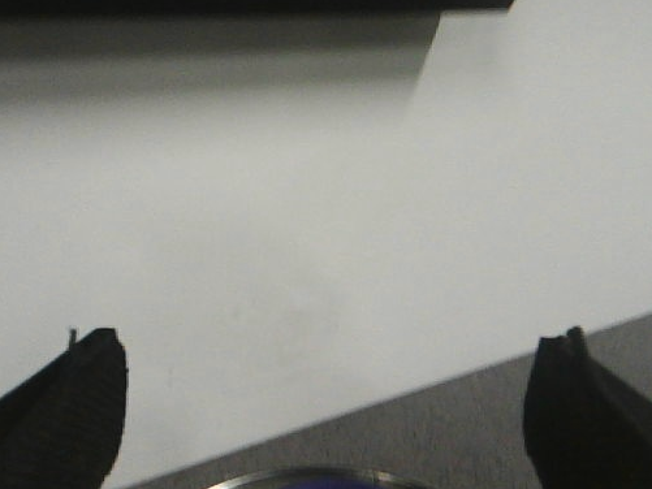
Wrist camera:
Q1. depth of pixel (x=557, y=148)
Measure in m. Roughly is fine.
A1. Its depth is about 0.52 metres.

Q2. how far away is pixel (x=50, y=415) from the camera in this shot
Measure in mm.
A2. 86 millimetres, roughly.

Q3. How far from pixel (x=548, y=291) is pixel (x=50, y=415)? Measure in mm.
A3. approx 545 millimetres

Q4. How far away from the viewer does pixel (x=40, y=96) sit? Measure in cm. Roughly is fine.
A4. Somewhere near 34 centimetres.

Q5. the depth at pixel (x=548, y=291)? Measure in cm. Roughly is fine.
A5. That's 58 centimetres.

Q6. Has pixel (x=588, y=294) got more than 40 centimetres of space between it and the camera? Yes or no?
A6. Yes.

